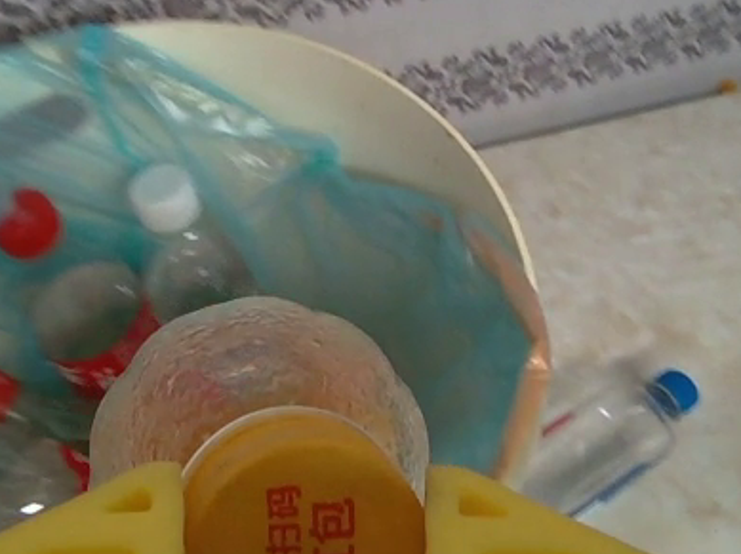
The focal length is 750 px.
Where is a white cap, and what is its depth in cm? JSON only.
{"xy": [164, 198], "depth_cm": 36.3}
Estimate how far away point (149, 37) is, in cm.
32.5
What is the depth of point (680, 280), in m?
0.607
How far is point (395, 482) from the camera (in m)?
0.082
